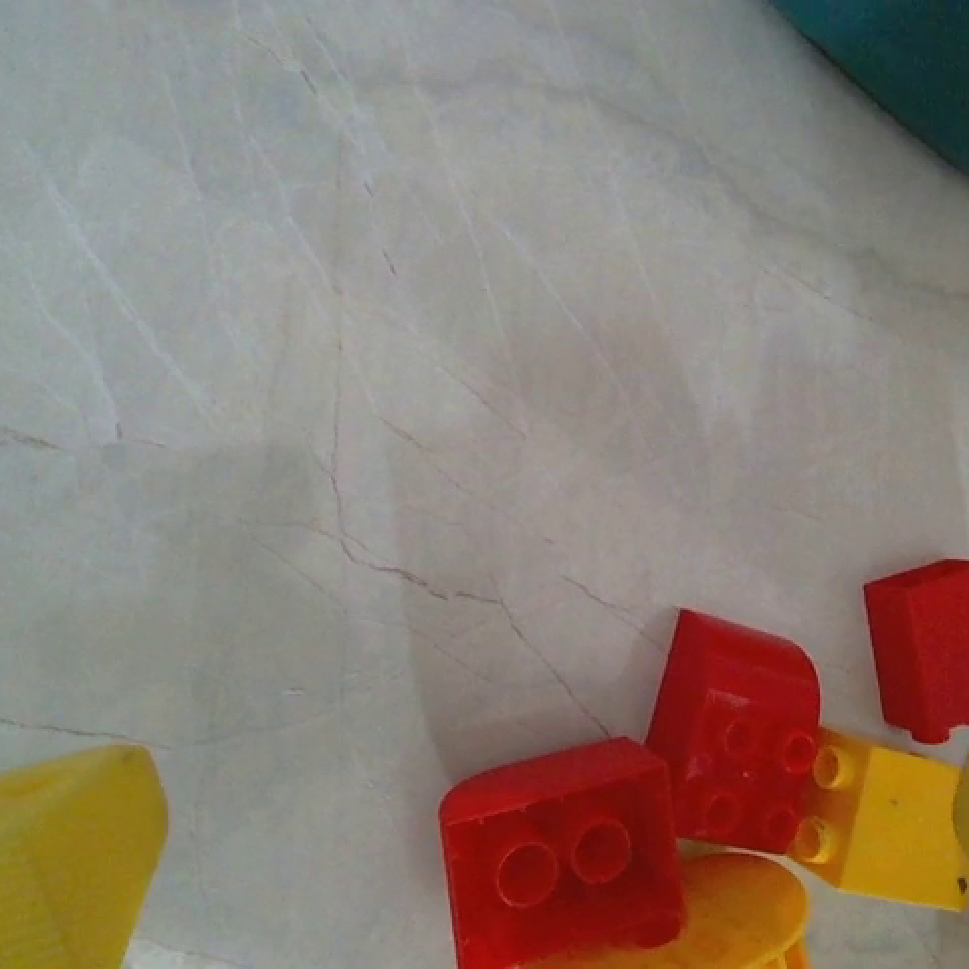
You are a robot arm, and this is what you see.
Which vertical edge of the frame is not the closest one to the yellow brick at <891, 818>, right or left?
left
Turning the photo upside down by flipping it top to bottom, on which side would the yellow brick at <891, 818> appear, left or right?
right
